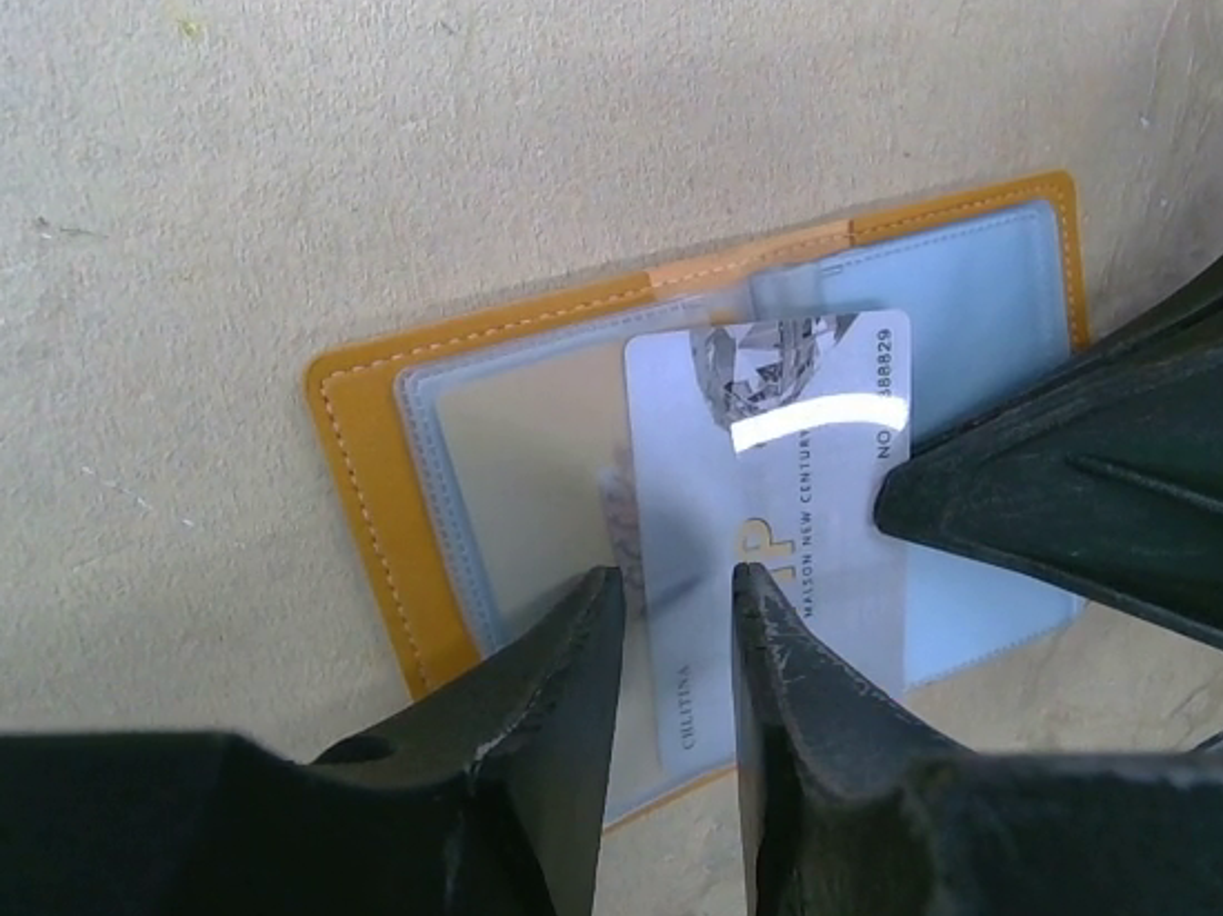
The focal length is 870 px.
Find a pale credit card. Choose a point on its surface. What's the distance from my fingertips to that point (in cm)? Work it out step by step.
Where the fingertips would meet: at (674, 584), depth ~ 14.8 cm
Pale credit card: at (768, 425), depth ~ 15.8 cm
Forward = object depth - fingertip depth = 15.8 - 14.8 = 1.0 cm
Right of the fingertips ~ 1.6 cm
Down from the fingertips ~ -2.7 cm
Total distance = sqrt(forward**2 + right**2 + down**2) = sqrt(1.0**2 + 1.6**2 + (-2.7)**2) = 3.3 cm
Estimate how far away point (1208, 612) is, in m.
0.154
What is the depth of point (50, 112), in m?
0.115
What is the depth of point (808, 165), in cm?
16.4
